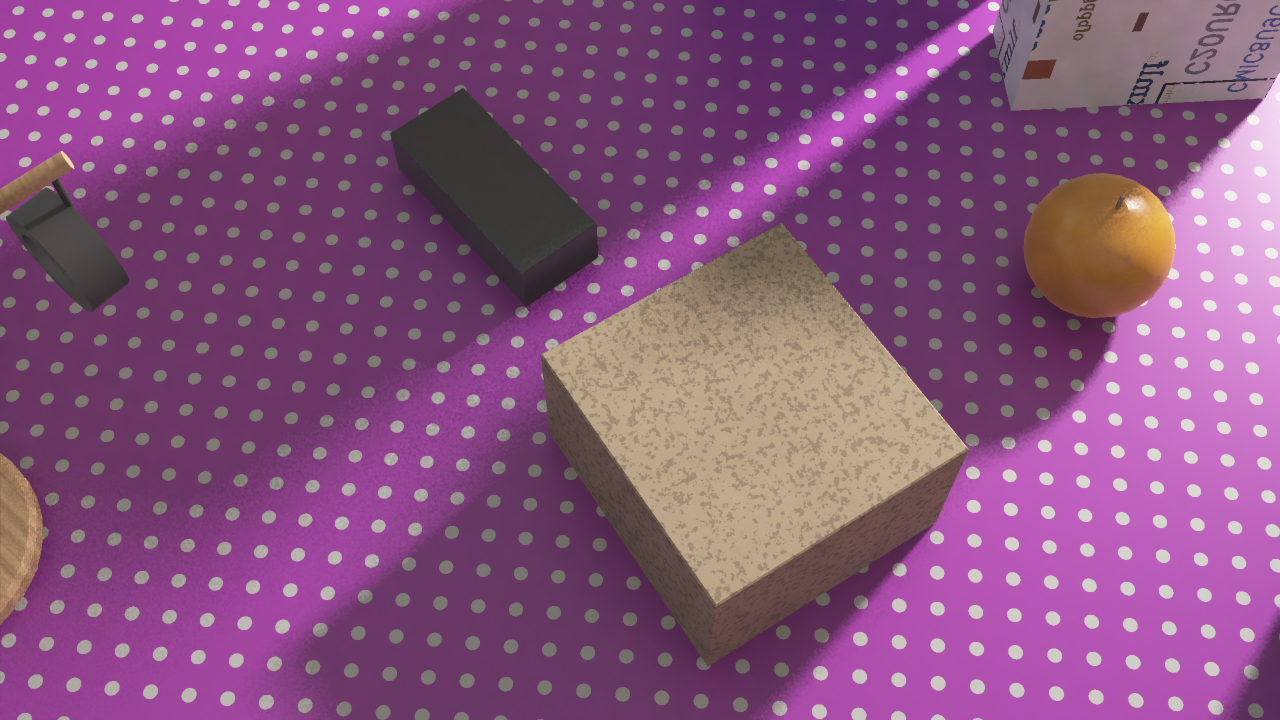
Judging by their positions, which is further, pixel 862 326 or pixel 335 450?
pixel 335 450

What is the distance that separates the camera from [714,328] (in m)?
0.685

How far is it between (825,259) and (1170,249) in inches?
6.96

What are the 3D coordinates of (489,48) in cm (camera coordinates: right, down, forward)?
(-8.9, -18.5, 87.6)

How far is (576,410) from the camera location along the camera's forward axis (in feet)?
2.198

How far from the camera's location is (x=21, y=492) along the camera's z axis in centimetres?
72.3

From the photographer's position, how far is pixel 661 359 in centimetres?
67.7

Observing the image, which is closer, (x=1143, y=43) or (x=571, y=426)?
(x=571, y=426)

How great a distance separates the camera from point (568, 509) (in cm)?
73.3

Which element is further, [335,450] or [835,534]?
[335,450]

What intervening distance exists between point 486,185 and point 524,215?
0.094 feet

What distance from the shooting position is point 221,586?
0.714 meters

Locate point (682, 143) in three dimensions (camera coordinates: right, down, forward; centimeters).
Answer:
(2.4, -12.3, 84.2)

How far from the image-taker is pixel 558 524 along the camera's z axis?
2.393 ft

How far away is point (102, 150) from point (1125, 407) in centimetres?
58.0

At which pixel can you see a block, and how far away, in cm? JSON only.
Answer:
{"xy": [495, 196], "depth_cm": 78.4}

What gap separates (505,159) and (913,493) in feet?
0.953

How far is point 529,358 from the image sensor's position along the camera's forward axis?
77.5cm
